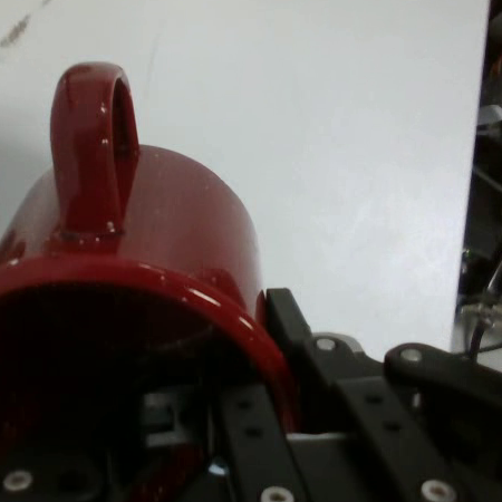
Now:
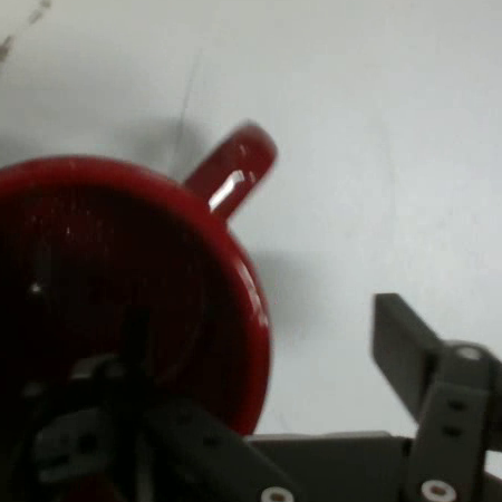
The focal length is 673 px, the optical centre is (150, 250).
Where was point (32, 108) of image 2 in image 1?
[43, 65]
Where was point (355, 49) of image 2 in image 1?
[270, 23]
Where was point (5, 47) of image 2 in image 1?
[24, 22]
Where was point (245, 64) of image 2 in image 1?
[193, 34]
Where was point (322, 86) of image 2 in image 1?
[248, 49]
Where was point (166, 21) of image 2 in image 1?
[137, 4]
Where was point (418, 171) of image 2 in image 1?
[318, 110]
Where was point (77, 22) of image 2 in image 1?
[74, 5]
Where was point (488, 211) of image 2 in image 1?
[369, 139]
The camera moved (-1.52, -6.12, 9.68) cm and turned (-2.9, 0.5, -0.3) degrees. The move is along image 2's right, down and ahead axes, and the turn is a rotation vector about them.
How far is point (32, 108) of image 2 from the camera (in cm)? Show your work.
Same point in image 1: (43, 65)
Lens distortion: small
Corrected for the turn = (43, 65) rotated by (2.9, -0.5, 0.3) degrees = (36, 27)
Disparity in y = 27 - 108 = -81 px
Pixels from centre = 27 - 250 = -223 px
Depth = (focal length * move down - pixels from centre * move ahead) / disparity = (673 * (-6.12) - (-223) * 9.68) / (-81) = (-4118.76 - (-2158.64)) / (-81) = -1960.12 / (-81) = 24.2 cm
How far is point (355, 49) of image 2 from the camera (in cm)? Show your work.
Same point in image 1: (270, 23)
Lens distortion: small
Corrected for the turn = (270, 23) rotated by (2.9, -0.5, 0.3) degrees = (267, -15)
Disparity in x = 267 - 355 = -88 px
Pixels from centre = 267 - 150 = 117 px
Depth = (focal length * move right - pixels from centre * move ahead) / disparity = (673 * (-1.52) - 117 * 9.68) / (-88) = (-1022.96 - 1132.56) / (-88) = -2155.52 / (-88) = 24.5 cm
